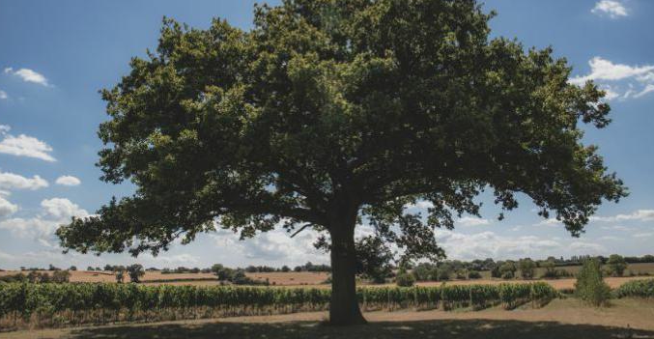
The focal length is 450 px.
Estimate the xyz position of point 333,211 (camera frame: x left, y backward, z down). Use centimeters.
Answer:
(-39, -2557, 244)

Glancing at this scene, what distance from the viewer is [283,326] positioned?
2680cm

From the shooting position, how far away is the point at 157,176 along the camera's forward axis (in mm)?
17760

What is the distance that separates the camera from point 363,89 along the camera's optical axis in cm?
1906

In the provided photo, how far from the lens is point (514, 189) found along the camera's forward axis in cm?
2266

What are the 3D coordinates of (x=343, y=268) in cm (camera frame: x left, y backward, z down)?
(-92, -2493, 552)

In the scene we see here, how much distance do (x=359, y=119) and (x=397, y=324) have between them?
13.8 meters

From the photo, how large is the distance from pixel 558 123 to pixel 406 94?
732cm

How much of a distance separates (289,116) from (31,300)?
89.8 ft

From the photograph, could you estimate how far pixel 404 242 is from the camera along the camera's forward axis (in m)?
28.8

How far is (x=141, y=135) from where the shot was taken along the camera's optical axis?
808 inches

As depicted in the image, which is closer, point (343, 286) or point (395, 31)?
point (395, 31)

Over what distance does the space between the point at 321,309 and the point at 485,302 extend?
77.2 feet

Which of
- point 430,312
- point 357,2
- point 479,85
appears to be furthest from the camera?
point 430,312

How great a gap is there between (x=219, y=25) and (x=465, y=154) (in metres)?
13.4

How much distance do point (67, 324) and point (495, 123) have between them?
3465 centimetres

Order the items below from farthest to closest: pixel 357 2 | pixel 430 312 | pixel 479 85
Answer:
pixel 430 312 > pixel 357 2 > pixel 479 85

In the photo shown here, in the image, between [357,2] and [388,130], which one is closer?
[388,130]

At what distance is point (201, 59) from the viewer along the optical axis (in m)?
20.5

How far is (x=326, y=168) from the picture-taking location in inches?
923

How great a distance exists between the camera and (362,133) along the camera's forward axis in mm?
20882

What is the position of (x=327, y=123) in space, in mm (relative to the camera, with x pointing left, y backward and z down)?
(2, -17182, -1790)

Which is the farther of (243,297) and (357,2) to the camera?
(243,297)
